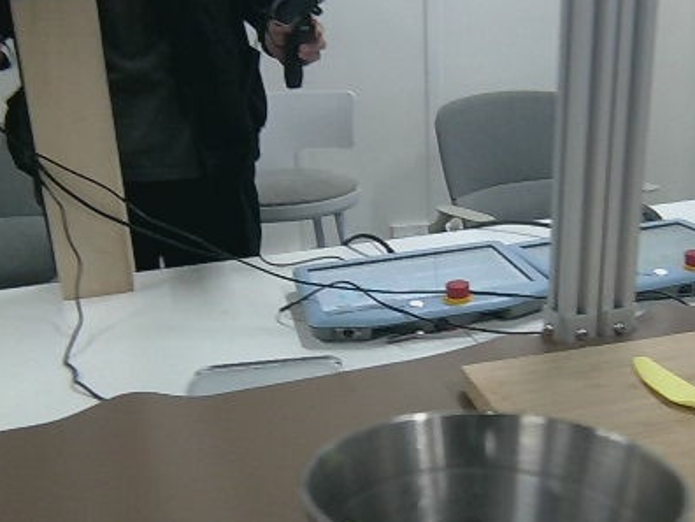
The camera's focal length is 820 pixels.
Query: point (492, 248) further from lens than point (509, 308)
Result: yep
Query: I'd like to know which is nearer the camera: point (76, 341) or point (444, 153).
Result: The nearer one is point (76, 341).
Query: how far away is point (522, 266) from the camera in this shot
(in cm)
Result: It's roughly 104.5 cm from the lens.
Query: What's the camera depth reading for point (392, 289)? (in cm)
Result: 100.2 cm.
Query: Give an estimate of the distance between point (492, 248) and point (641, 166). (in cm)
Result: Best guess: 54.6 cm.
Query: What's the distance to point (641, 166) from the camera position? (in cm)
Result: It's 58.8 cm away.
